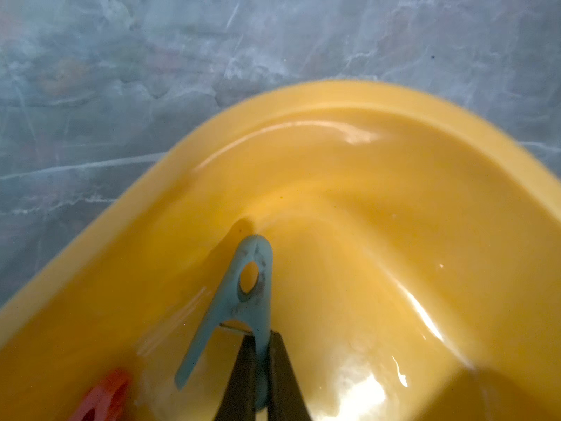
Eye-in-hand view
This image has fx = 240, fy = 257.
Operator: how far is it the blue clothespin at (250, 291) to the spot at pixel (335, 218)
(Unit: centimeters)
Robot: Approx. 4.9 cm
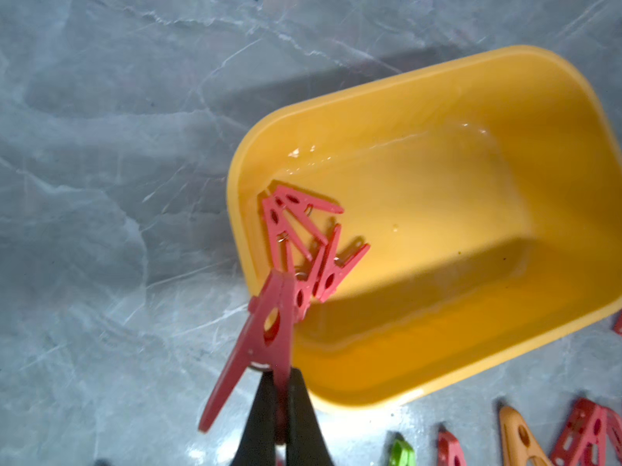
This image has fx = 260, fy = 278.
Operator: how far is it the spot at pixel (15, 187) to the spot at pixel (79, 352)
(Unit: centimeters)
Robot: Approx. 12.5 cm
